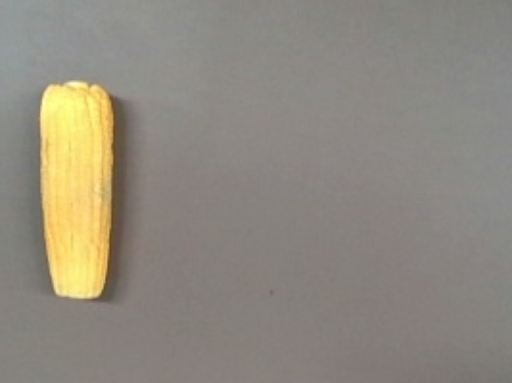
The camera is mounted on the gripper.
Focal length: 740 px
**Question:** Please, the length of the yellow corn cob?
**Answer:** 15.1 cm

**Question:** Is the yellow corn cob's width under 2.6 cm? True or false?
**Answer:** false

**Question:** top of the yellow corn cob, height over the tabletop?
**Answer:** 4.2 cm

